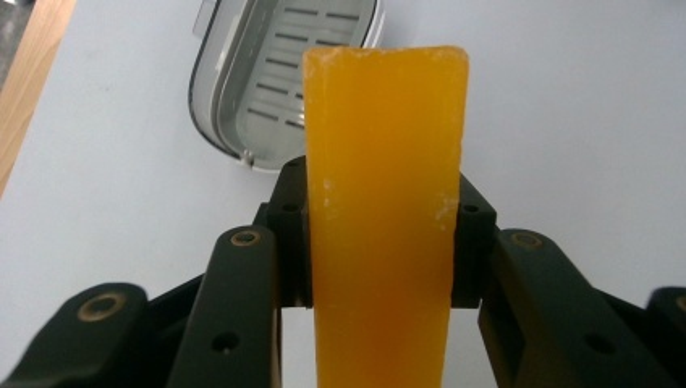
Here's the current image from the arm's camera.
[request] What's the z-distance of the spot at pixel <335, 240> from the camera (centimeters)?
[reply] 7.9 cm.
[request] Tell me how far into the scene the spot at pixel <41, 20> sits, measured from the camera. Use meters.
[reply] 0.303 m, roughly.
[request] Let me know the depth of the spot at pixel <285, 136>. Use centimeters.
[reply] It's 20.2 cm away.
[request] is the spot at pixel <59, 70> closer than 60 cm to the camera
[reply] yes
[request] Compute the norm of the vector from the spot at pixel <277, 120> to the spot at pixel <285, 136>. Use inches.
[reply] That's roughly 0.5 in.
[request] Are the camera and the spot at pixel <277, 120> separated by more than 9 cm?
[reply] yes
